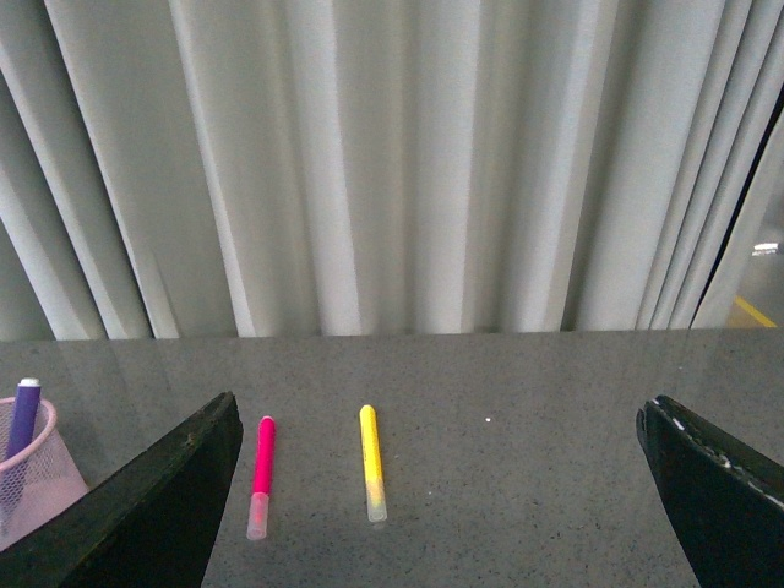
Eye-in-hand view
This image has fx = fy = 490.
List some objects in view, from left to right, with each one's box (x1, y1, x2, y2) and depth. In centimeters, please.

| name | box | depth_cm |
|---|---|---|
| white curtain | [0, 0, 784, 341] | 58.9 |
| purple marker | [5, 379, 40, 459] | 38.3 |
| pink marker | [247, 415, 276, 540] | 39.6 |
| yellow marker | [359, 405, 387, 523] | 45.1 |

